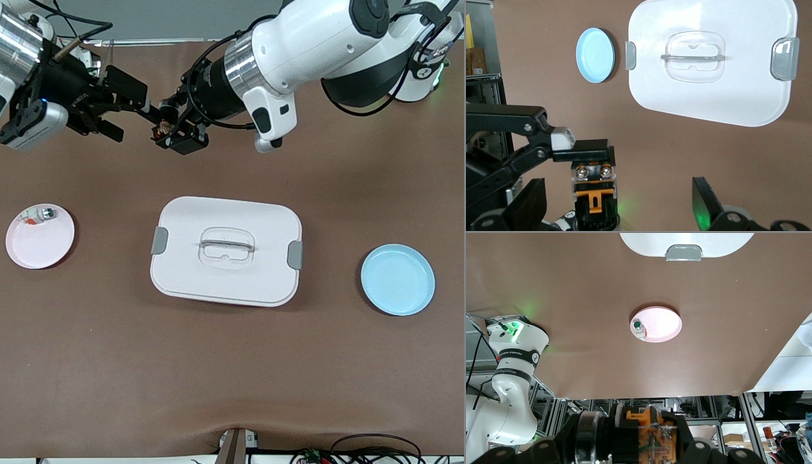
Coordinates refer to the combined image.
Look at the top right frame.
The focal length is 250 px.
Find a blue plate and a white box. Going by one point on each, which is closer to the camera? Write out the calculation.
Blue plate: pixel (595, 55), depth ≈ 84.1 cm
White box: pixel (712, 58), depth ≈ 45.6 cm
Depths: 45.6 < 84.1
Answer: white box
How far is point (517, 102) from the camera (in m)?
1.273
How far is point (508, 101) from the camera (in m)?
1.332
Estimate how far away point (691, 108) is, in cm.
49.9
